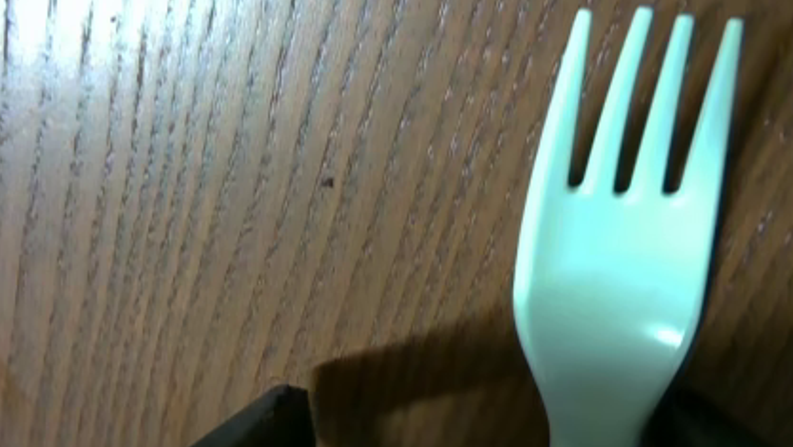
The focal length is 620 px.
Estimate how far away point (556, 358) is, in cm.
8.9
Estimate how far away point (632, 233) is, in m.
0.084
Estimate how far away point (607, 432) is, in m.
0.092
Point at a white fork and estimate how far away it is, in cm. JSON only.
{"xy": [613, 248], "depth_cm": 8.4}
